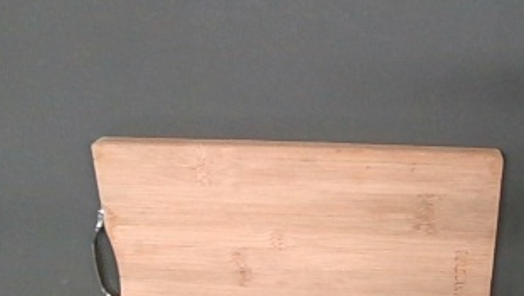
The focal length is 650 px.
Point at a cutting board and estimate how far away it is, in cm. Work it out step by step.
Pixel: (291, 266)
Opposite edges: (117, 259), (491, 273)
Size in pixels = √((491 - 117)² + (273 - 259)²) = 374 px
Real size ≈ 32.5 cm
Distance from the camera = focal length × real size / size in pixels = 650 × 32.5 / 374 = 56.5 cm
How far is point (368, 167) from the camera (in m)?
0.516
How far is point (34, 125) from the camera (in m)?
0.537
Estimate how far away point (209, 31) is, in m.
0.494
